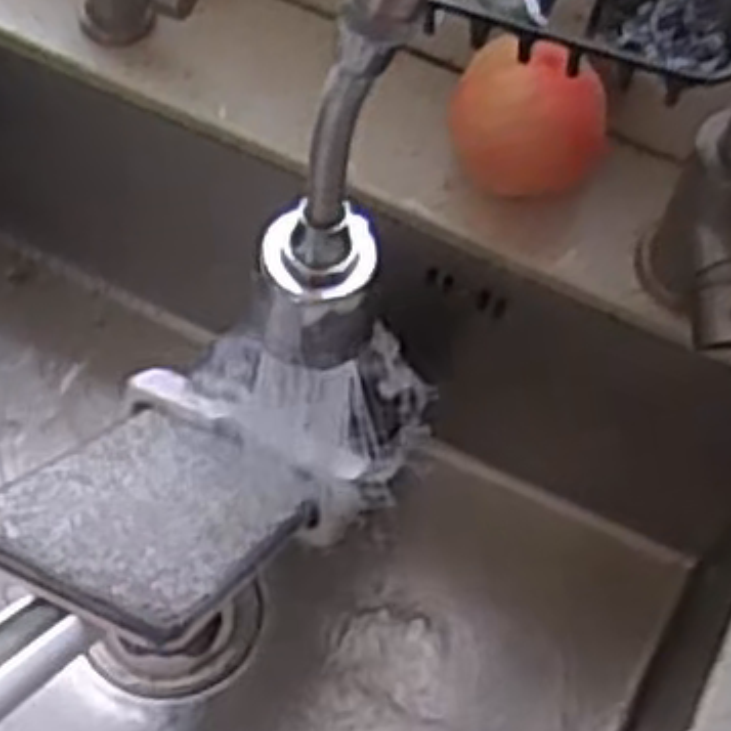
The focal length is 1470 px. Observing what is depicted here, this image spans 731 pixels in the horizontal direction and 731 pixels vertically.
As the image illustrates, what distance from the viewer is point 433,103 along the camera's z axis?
2.612 feet

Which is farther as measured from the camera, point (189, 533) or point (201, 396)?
point (201, 396)

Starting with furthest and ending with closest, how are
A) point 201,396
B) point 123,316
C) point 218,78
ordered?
point 123,316 > point 218,78 > point 201,396

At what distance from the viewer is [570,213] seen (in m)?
0.754

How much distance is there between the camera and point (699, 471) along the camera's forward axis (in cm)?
85.7

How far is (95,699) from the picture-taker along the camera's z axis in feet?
2.694

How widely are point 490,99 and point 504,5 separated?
124 mm

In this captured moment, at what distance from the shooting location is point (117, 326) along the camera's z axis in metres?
0.937

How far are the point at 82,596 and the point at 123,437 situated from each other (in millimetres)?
136

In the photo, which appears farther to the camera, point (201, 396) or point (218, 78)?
point (218, 78)

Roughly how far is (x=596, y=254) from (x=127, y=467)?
263mm

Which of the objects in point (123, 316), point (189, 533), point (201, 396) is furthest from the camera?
point (123, 316)

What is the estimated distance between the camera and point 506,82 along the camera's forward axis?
0.692m

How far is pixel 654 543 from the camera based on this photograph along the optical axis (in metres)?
0.880

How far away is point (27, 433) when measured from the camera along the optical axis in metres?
0.897

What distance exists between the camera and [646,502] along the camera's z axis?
2.890 ft

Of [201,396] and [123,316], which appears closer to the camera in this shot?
[201,396]

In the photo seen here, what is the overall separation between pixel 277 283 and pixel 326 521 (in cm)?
18.1

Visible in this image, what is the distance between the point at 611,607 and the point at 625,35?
1.315 ft

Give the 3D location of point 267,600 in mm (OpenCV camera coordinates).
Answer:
(-58, 139, 865)

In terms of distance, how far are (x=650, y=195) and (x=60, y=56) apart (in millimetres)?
315

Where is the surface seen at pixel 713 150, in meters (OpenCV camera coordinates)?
(0.150, -0.093, 0.649)

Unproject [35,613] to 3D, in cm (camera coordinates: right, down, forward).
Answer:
(-12.2, 9.2, 54.0)
